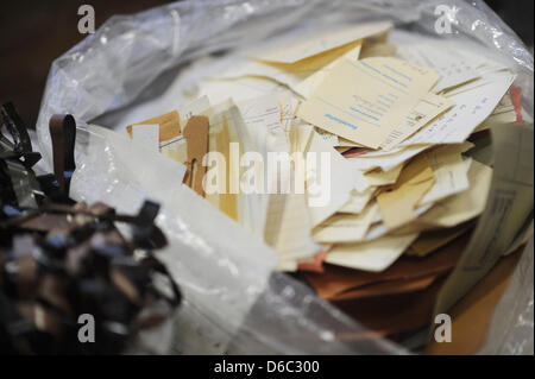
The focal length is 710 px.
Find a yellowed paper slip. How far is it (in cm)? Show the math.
Position in the image: (367, 99)
Edge pixels: (300, 117), (438, 76)
Span in the image = sqrt((438 - 300)**2 + (117 - 76)**2) = 144 px
Real span ~ 13.0 cm
Distance = focal length * real span / span in the image = 710 * 13.0 / 144 = 64.1 cm
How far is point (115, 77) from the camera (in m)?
0.698
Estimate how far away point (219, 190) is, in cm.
58.6
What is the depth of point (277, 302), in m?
0.510
